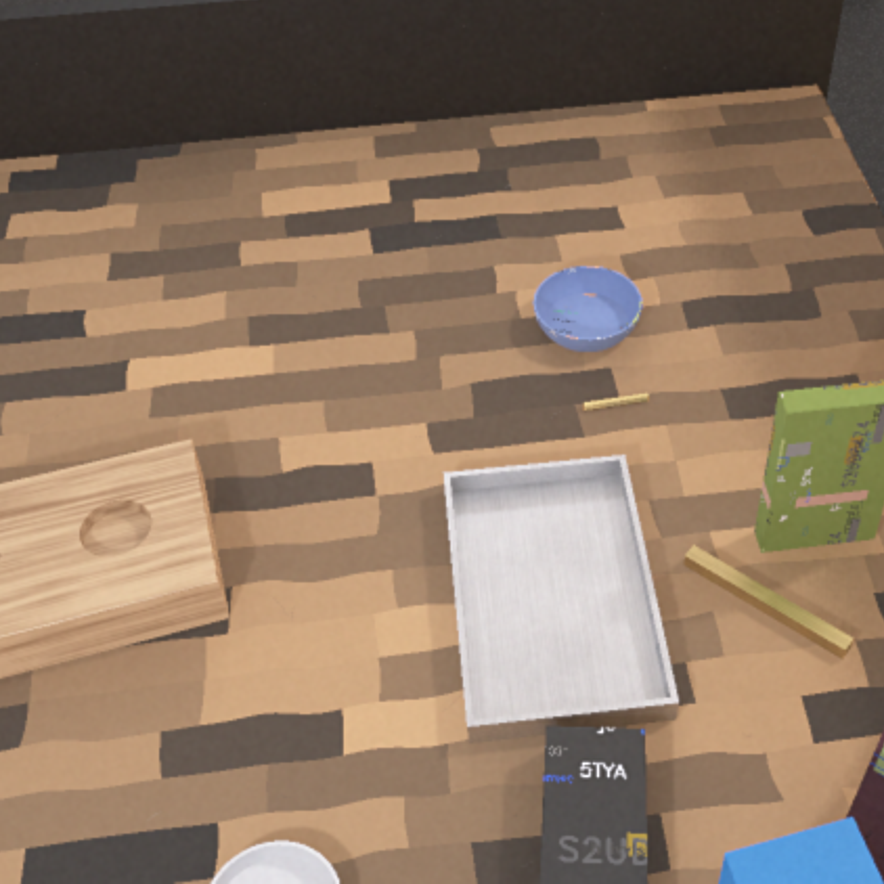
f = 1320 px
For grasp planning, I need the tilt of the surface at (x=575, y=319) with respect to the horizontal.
0°
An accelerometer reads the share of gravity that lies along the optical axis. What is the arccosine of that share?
41°
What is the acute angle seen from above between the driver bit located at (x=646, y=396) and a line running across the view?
8°
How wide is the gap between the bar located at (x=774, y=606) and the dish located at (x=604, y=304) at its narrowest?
18.2 centimeters
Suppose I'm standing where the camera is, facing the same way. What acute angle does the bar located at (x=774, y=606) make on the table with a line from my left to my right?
41°
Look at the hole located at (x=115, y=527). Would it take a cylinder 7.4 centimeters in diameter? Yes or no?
no
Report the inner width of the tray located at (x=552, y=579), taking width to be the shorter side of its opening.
11.3 centimeters
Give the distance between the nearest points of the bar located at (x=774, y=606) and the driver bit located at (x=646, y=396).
13.3 centimeters
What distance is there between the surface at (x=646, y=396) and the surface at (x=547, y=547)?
14.7 centimeters
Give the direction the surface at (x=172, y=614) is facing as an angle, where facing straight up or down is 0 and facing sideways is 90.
90°
